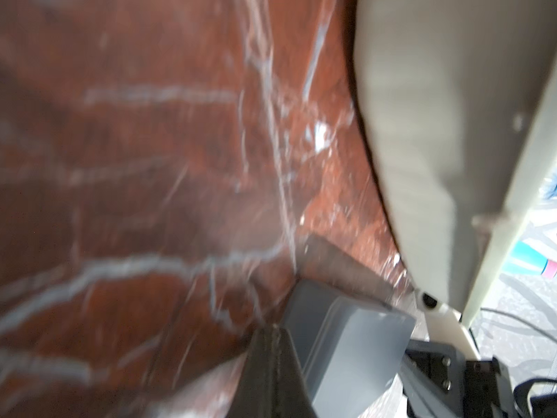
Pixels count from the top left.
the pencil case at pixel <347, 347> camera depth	10.7 cm
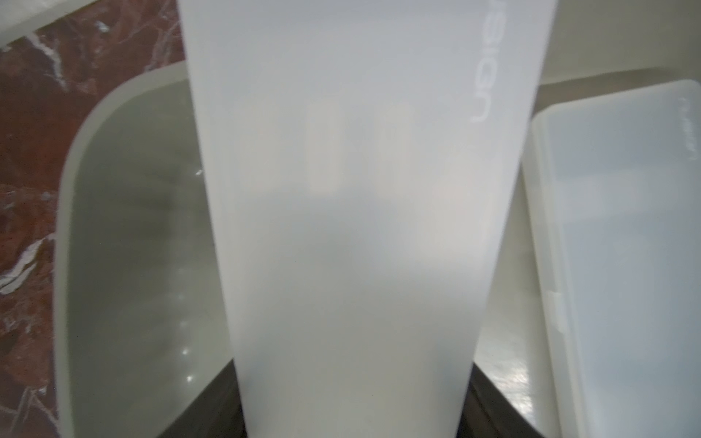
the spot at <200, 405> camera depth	5.2 cm
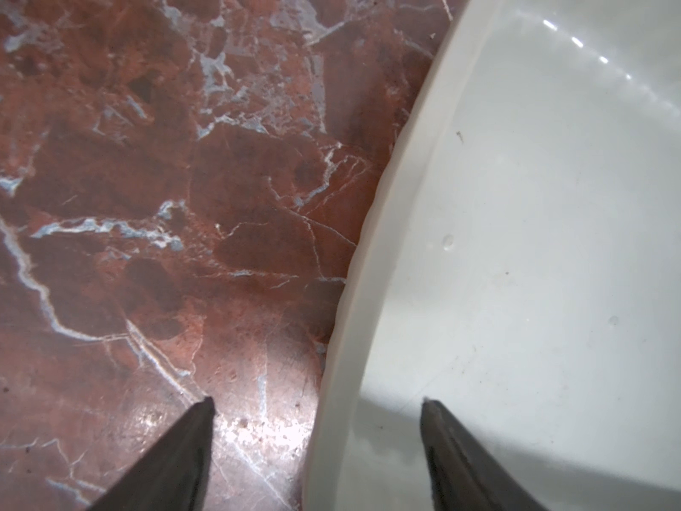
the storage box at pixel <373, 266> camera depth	7.3 cm
